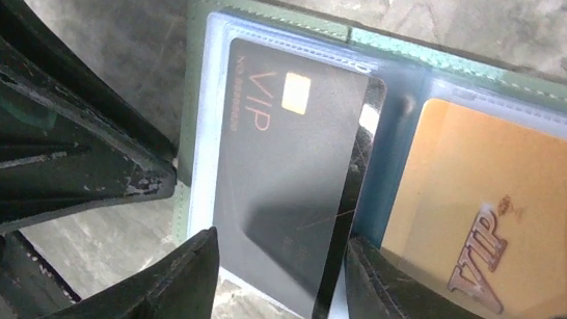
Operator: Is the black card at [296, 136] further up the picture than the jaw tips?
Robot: Yes.
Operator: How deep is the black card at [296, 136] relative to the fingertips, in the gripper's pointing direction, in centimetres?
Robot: 1.9 cm.
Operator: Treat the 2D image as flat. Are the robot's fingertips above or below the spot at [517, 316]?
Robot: Above.
